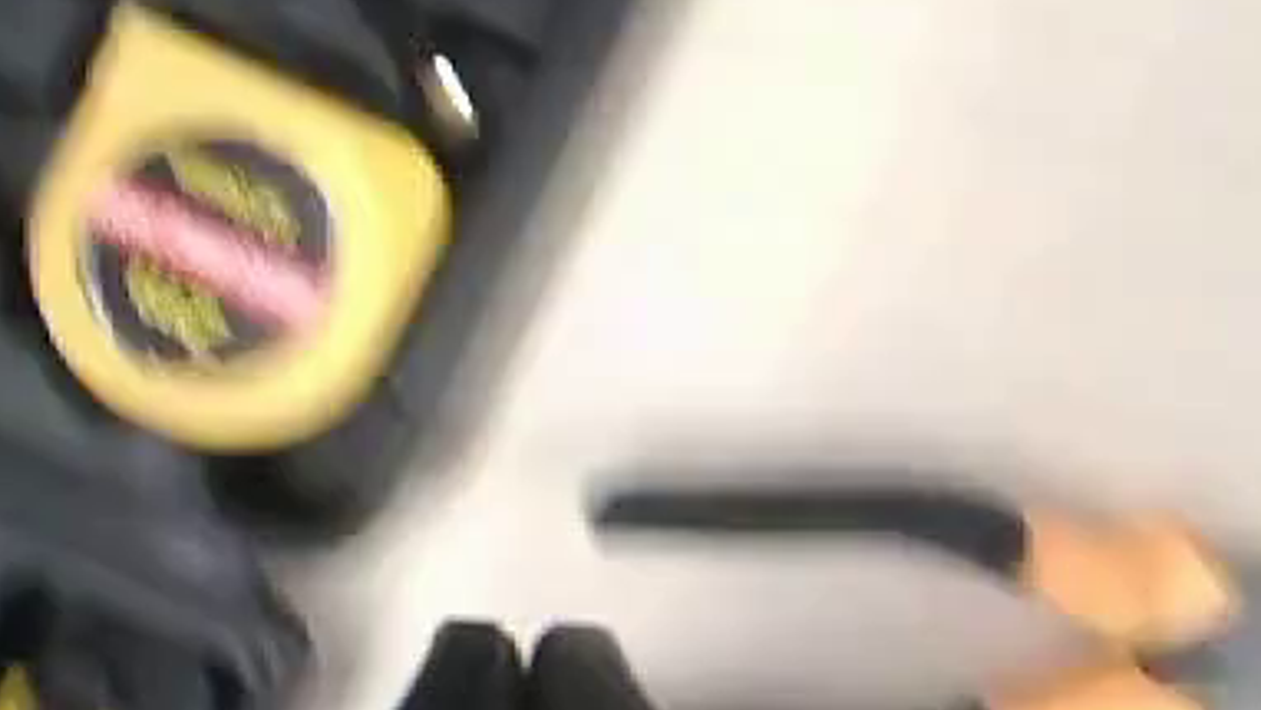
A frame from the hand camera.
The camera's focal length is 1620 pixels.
### To grasp the yellow tape measure located at [236, 236], what opening width is needed? Report lengths in mm. Answer in JSON.
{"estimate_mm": 61}

